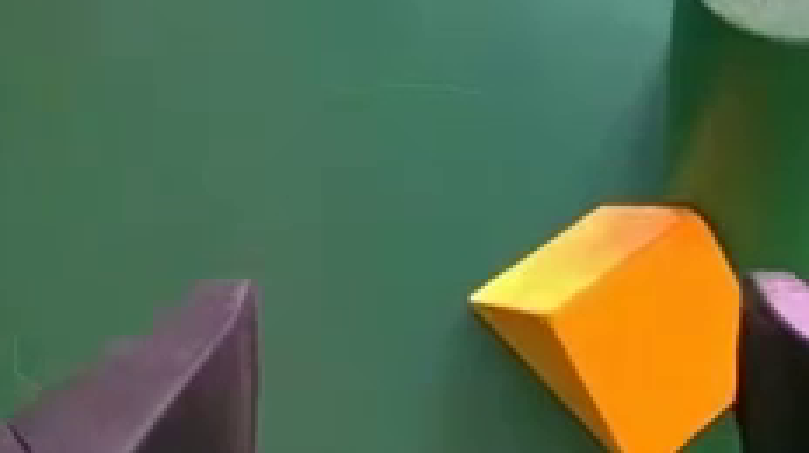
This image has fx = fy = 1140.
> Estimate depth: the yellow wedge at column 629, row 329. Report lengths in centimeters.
Roughly 16.7 cm.
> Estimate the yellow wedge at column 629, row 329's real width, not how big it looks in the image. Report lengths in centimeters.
Something like 3.3 cm.
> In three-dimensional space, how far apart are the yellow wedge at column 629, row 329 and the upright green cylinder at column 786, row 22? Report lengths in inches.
My estimate is 2.0 in.
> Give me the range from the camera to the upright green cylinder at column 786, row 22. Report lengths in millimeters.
About 143 mm from the camera.
